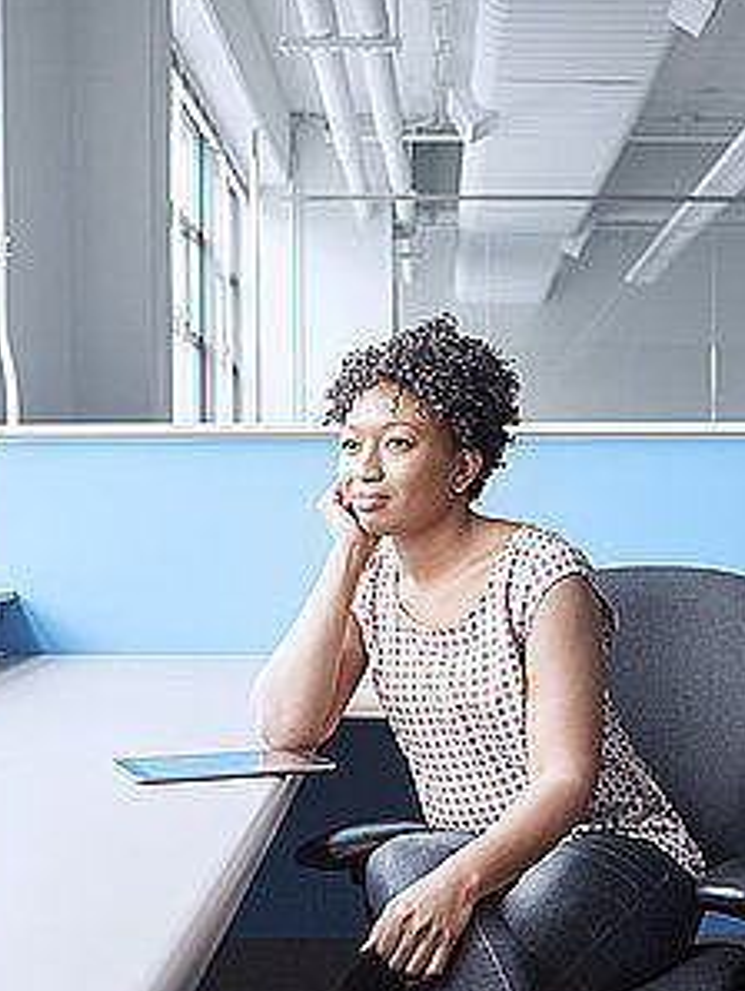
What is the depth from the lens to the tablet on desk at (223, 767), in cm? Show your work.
Opposite edges: (118, 771), (330, 760)
Physical size across the line of sight: about 22.0 cm
Apparent size = sqrt((330 - 118)^2 + (771 - 760)^2) = 212 px
Focal length: about 1830 px
Distance = focal length * physical size / apparent size = 1830 * 22.0 / 212 = 189.9 cm
